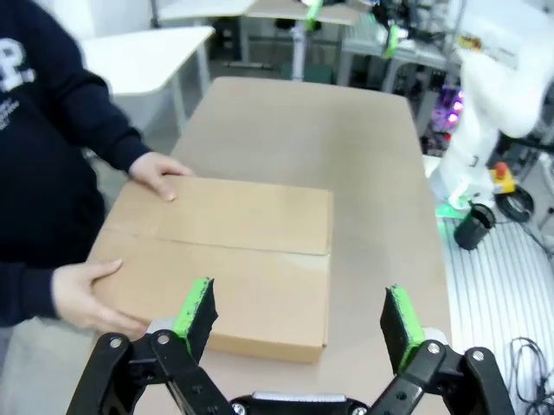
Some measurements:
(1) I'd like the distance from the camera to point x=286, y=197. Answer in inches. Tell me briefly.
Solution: Point x=286, y=197 sits 19.1 inches from the camera.
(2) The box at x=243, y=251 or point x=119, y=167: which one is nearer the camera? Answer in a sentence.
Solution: Looking at the box at x=243, y=251 and point x=119, y=167, what sits nearer the lens is the box at x=243, y=251.
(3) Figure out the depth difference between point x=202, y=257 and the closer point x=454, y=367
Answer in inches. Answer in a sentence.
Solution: Point x=202, y=257 sits deeper in the scene than point x=454, y=367, by 13.2 inches.
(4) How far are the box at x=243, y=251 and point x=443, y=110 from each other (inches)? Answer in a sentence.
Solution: The straight-line distance between the box at x=243, y=251 and point x=443, y=110 is 90.3 inches.
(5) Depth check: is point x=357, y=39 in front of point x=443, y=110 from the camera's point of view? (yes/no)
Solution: Yes
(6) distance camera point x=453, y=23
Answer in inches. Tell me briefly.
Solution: Point x=453, y=23 appears at a camera distance of 53.1 inches.
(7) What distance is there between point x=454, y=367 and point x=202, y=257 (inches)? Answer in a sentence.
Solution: Point x=202, y=257 lies at a distance from point x=454, y=367 of about 14.7 inches.
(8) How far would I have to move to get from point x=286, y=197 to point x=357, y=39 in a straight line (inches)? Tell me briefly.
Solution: The estimated distance from point x=357, y=39 to point x=286, y=197 is 55.8 inches.
